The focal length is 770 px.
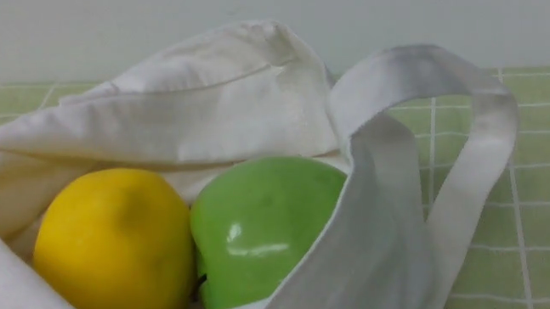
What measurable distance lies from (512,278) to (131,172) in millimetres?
190

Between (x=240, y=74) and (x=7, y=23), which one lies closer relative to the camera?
(x=240, y=74)

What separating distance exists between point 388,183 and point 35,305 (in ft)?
0.46

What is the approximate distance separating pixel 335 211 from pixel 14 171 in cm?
15.7

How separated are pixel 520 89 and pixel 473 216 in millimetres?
227

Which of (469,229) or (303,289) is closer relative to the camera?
(303,289)

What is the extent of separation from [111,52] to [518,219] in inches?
14.11

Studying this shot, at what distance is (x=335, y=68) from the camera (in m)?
0.61

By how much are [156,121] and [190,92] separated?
2.3 centimetres

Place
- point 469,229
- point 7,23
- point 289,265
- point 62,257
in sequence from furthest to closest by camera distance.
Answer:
point 7,23
point 469,229
point 62,257
point 289,265

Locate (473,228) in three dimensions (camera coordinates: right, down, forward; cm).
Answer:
(9.1, 3.4, 34.8)

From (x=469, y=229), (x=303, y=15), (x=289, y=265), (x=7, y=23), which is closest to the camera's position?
(x=289, y=265)

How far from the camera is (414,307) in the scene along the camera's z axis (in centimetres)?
30.7

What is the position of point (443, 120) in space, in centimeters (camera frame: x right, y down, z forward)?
(11.5, -2.3, 51.9)

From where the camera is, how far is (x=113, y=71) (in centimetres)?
64.1

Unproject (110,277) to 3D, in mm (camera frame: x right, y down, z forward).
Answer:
(-63, 48, 305)

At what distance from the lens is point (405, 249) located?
308 mm

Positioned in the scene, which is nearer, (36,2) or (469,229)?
(469,229)

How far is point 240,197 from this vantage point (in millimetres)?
292

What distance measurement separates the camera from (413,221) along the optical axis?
32.7cm

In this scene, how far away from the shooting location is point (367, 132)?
31.5 centimetres

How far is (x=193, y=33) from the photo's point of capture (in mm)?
610

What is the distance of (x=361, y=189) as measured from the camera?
10.83 inches
